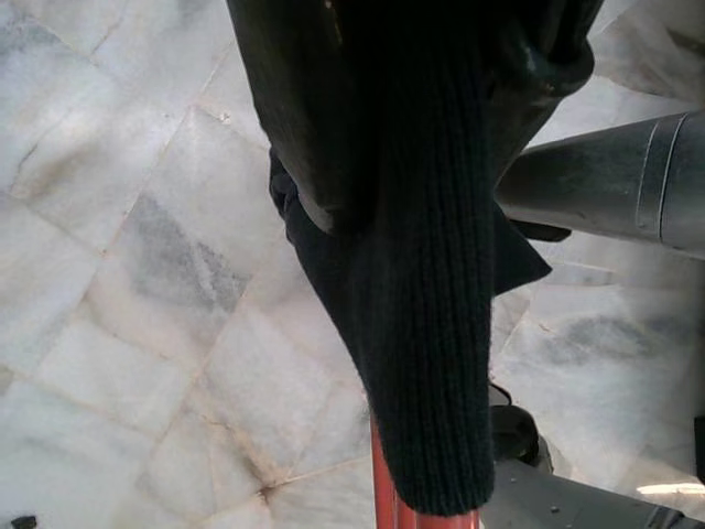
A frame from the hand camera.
Give the depth of the point at (x=596, y=208) relative to the camera. (in inches)
Answer:
11.4 inches
Compare the depth of the point at (x=615, y=185) and the point at (x=625, y=43). Which is farther?
Answer:
the point at (x=625, y=43)
is the point at (x=235, y=440) further away than 20 inches from cam
Answer:
yep
Tell me how far into the scene the point at (x=260, y=177) sits, measured from the camera. (in inches)
Answer:
30.2 inches
The point at (x=615, y=185) is how far from the point at (x=625, y=43) in inches?
Answer:
30.3 inches
